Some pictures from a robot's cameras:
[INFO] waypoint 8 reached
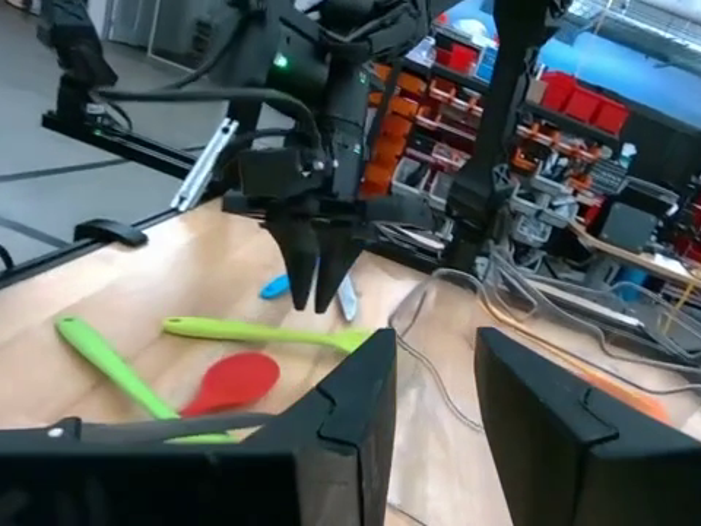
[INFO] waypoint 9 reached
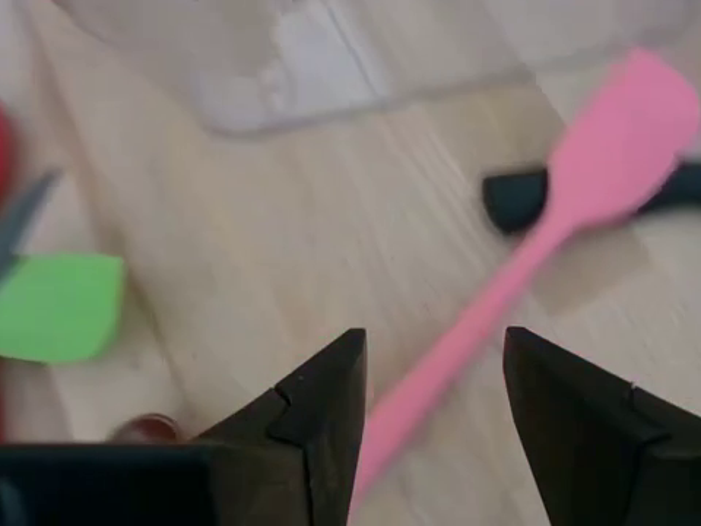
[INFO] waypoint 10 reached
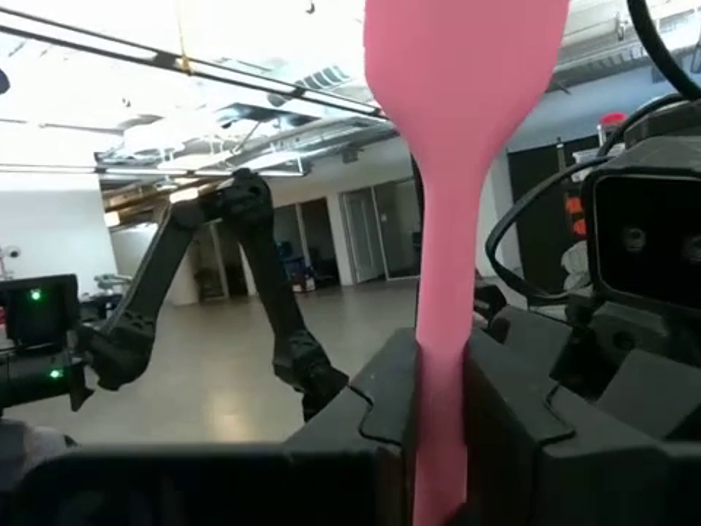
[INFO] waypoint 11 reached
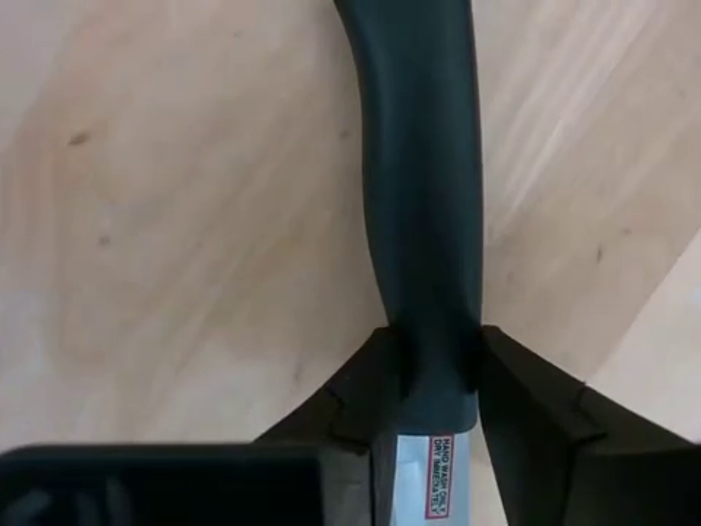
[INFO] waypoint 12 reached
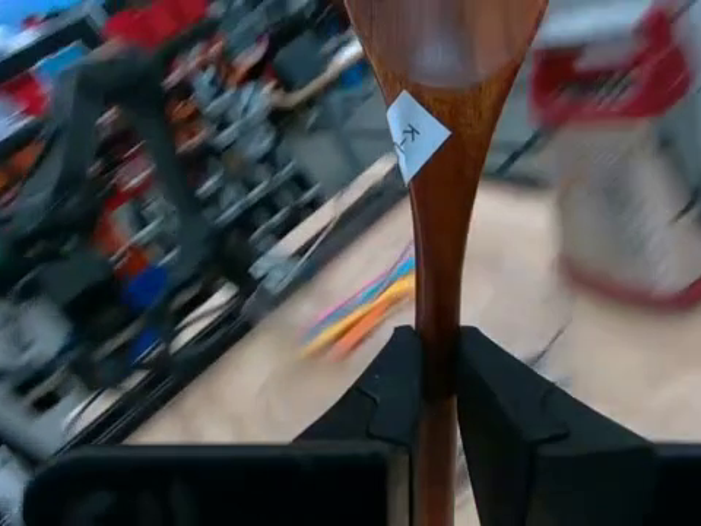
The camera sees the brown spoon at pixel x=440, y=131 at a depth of 90 mm.
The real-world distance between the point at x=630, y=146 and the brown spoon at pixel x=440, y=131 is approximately 331 mm.
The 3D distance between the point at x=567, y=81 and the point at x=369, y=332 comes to 359 mm.
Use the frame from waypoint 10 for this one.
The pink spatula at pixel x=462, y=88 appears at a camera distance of 92 mm.
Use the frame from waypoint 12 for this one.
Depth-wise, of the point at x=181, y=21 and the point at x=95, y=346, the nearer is the point at x=95, y=346.
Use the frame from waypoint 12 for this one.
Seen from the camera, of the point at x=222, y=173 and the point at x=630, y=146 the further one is the point at x=222, y=173.
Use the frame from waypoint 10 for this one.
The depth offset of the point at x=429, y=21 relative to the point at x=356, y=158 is -5861 mm.
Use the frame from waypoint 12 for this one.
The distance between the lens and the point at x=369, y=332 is 596 mm.
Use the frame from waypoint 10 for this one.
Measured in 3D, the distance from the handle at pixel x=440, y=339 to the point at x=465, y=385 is 10 mm.
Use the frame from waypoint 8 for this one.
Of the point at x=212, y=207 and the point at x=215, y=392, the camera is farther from the point at x=212, y=207.
